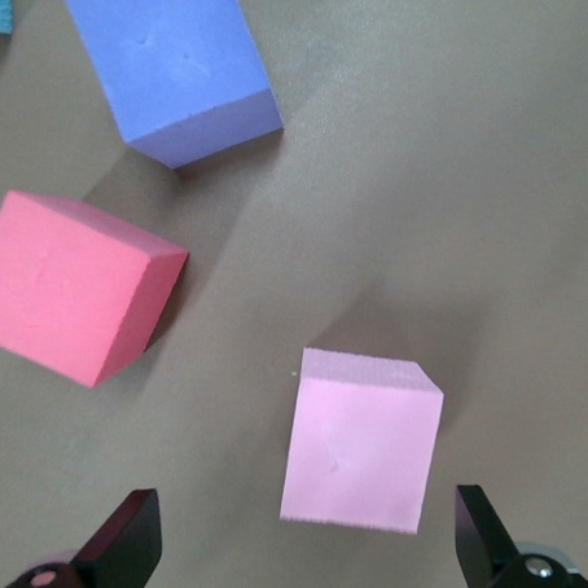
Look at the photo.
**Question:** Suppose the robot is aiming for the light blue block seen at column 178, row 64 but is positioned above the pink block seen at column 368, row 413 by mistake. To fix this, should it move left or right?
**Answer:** left

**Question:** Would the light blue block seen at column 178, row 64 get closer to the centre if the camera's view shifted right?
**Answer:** no

